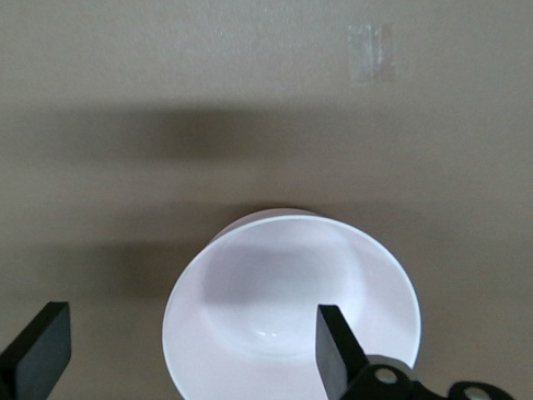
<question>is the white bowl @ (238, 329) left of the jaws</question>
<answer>no</answer>
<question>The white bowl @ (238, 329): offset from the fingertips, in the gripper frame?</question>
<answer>right by 1.9 cm / down by 4.0 cm / forward by 6.5 cm</answer>
